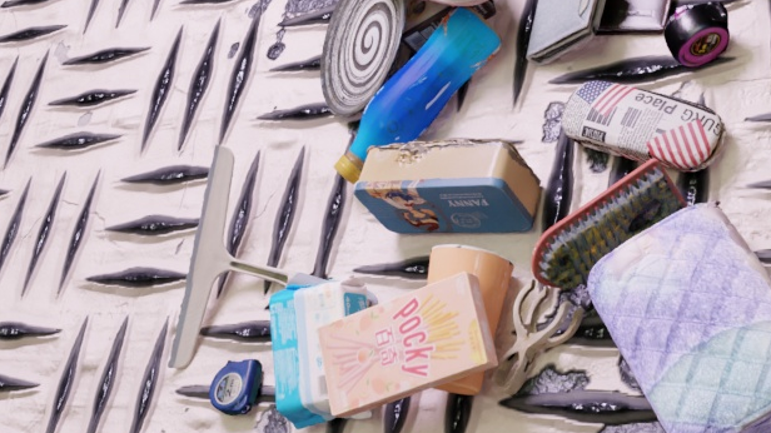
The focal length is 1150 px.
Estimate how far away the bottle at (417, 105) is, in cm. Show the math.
Opposite edges: (484, 21), (340, 175)
Actual size ≈ 22.0 cm
Apparent size = √((484 - 340)² + (175 - 21)²) = 211 px
Distance = focal length × actual size / apparent size = 1150 × 22.0 / 211 = 119.9 cm
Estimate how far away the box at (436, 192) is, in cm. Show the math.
Opposite edges: (353, 188), (541, 189)
Actual size ≈ 18.0 cm
Apparent size = √((541 - 353)² + (189 - 188)²) = 188 px
Distance = focal length × actual size / apparent size = 1150 × 18.0 / 188 = 110.1 cm
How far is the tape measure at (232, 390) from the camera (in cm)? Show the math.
Opposite edges: (235, 360), (235, 415)
Actual size ≈ 5.6 cm
Apparent size = 415 - 360 = 55 px
Distance = focal length × actual size / apparent size = 1150 × 5.6 / 55 = 117.1 cm
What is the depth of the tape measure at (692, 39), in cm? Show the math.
Opposite edges: (697, 3), (696, 67)
Actual size ≈ 5.9 cm
Apparent size = √((697 - 696)² + (67 - 3)²) = 64 px
Distance = focal length × actual size / apparent size = 1150 × 5.9 / 64 = 106.0 cm
